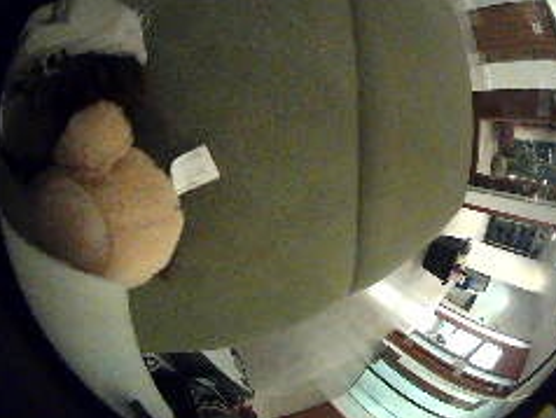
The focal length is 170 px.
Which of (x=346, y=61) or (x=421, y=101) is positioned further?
(x=421, y=101)

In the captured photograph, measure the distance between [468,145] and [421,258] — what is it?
147.0 centimetres

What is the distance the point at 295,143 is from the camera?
0.482ft

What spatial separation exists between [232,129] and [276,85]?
0.05m

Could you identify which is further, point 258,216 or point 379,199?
point 379,199

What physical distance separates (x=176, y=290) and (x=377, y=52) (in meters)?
0.35

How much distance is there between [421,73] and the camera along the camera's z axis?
0.537 feet

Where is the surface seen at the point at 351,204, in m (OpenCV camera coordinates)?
(0.086, -0.003, 0.196)

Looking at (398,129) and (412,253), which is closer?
(398,129)

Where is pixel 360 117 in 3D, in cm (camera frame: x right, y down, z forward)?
(9.1, -9.8, 15.9)

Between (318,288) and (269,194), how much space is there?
15.2 cm

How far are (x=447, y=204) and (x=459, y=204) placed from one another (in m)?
0.16

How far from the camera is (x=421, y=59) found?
0.506 feet

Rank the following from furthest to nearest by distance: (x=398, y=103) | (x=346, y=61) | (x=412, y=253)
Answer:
(x=412, y=253)
(x=398, y=103)
(x=346, y=61)

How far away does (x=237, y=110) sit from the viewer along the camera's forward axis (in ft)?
0.40

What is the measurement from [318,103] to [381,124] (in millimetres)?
96

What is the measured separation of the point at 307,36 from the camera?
108 millimetres

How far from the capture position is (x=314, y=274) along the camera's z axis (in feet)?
0.70

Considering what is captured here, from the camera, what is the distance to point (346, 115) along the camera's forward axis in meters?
0.15

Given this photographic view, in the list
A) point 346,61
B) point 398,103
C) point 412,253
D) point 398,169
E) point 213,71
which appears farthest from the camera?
point 412,253

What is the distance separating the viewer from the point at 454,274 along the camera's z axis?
43.26 inches

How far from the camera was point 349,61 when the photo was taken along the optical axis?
0.13 m

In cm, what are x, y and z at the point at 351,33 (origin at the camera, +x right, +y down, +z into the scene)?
(7.5, -19.0, 11.6)
